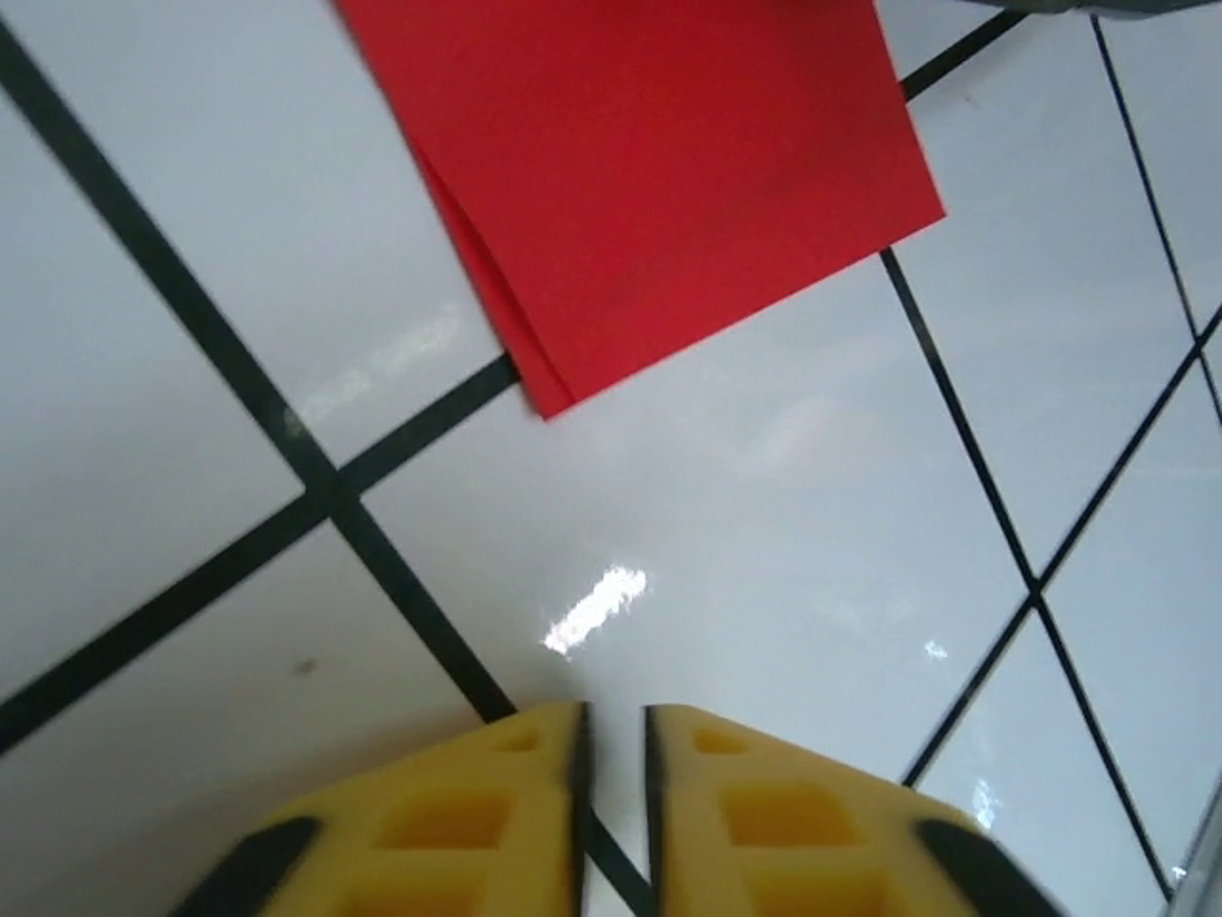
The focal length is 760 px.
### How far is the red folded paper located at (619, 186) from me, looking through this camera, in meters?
~0.103 meters

